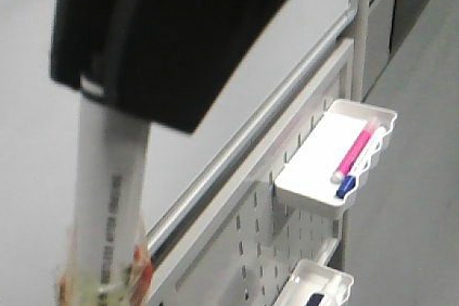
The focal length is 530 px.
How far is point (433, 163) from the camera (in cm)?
148.0
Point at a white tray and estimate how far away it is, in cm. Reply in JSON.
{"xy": [305, 186], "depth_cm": 64.0}
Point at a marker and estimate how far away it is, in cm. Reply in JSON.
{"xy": [362, 139], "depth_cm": 68.5}
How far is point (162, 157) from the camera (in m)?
0.39
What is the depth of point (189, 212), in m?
0.46
